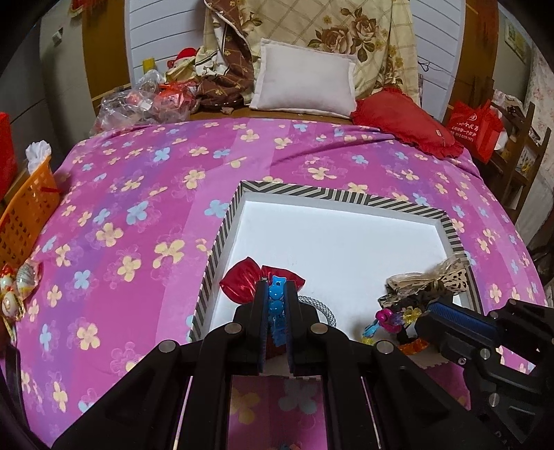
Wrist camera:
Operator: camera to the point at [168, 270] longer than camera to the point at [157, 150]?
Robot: no
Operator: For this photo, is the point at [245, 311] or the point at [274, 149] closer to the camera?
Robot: point at [245, 311]
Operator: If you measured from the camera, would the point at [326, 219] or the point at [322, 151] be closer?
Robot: point at [326, 219]
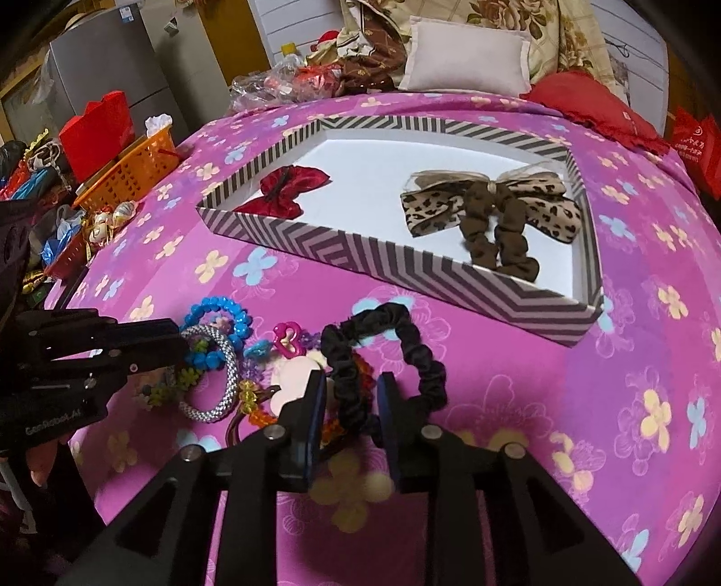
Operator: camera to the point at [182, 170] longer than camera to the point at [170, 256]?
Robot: yes
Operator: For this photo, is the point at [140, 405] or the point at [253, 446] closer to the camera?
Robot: point at [253, 446]
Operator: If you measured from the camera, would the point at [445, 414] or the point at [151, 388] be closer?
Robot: point at [445, 414]
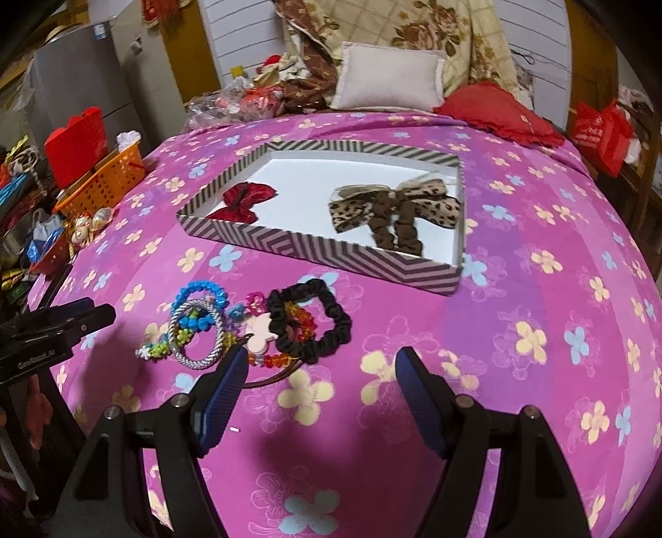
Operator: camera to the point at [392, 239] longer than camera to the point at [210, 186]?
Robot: no
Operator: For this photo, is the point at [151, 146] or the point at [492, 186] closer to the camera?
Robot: point at [492, 186]
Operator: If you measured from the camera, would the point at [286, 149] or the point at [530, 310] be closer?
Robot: point at [530, 310]
